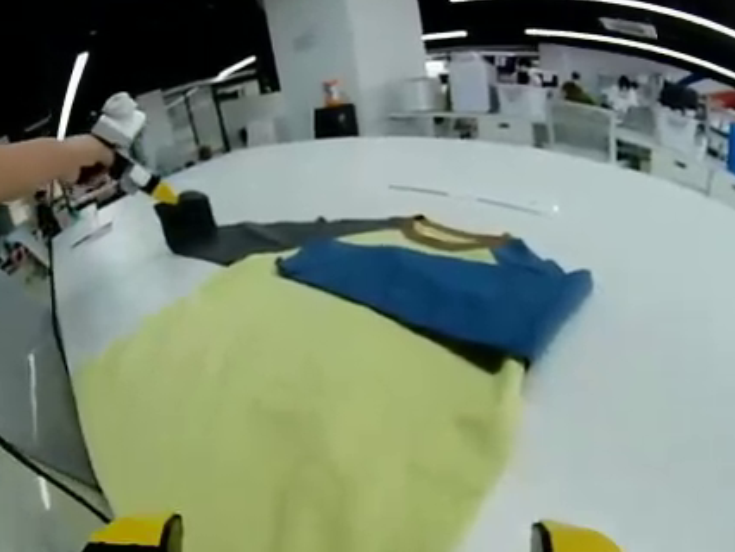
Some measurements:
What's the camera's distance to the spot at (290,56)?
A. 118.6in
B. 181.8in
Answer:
A
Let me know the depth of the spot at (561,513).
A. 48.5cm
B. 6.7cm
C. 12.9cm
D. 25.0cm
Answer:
C
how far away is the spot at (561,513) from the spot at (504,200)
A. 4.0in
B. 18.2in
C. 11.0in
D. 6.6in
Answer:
B
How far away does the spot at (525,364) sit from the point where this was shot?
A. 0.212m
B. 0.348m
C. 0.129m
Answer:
A
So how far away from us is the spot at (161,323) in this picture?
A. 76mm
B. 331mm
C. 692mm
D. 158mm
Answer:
B
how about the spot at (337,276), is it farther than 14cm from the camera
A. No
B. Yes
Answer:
B
